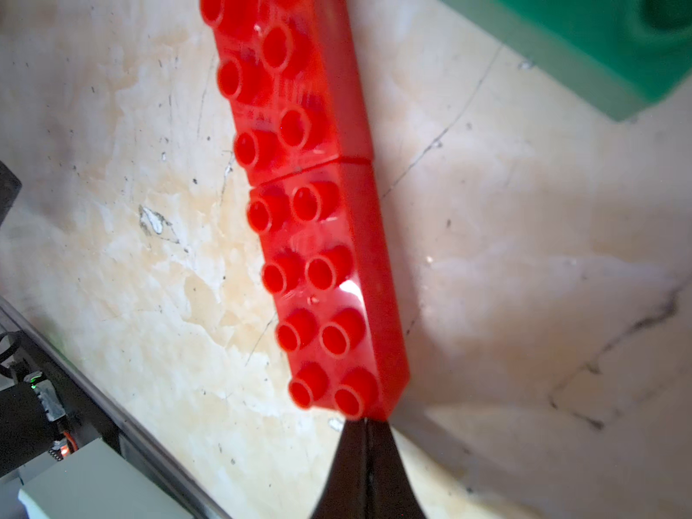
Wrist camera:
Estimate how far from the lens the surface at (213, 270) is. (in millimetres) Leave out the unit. 136
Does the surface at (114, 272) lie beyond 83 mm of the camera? yes
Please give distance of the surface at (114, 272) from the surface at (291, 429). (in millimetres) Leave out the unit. 146
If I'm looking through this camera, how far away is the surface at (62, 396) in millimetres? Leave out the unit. 266
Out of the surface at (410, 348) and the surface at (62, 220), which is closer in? surface at (410, 348)
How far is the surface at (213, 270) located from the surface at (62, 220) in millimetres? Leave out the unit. 160
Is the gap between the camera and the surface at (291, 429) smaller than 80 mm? no
